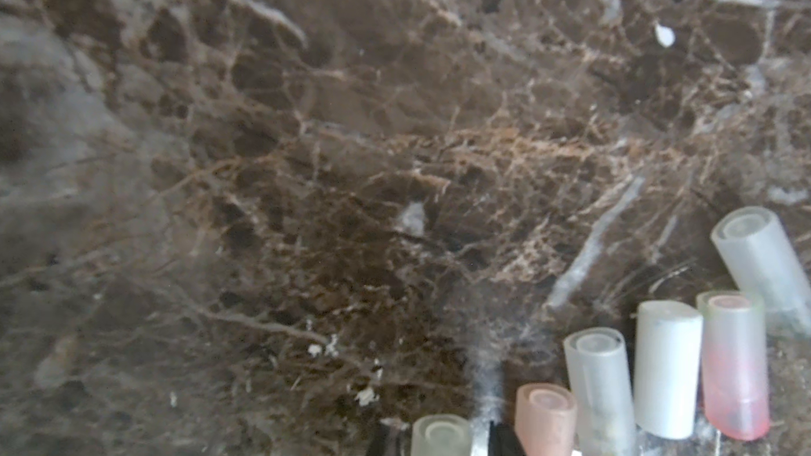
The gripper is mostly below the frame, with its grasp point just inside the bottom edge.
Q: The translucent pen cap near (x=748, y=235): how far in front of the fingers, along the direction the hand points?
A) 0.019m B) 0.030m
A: B
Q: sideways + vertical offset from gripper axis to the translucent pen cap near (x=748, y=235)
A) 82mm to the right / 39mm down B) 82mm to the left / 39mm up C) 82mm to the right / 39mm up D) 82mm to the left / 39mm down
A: C
